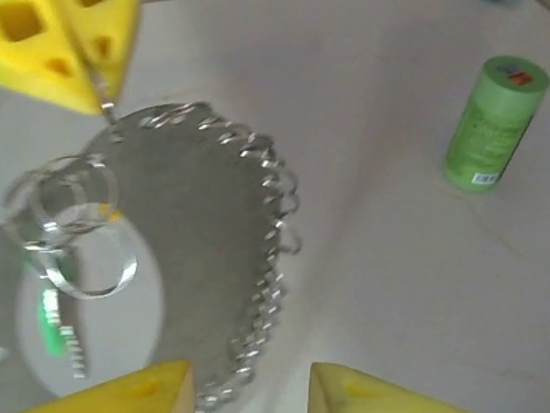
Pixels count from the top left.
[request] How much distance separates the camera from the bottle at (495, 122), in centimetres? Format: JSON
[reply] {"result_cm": 41.6}
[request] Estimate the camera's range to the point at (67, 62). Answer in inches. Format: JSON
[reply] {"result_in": 5.2}
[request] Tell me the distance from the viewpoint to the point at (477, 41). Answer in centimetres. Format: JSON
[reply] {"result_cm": 63.9}
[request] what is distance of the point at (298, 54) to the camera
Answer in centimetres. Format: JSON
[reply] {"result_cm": 60.2}
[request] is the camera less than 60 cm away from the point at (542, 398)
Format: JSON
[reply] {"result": true}
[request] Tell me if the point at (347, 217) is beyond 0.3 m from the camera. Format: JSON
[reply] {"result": true}
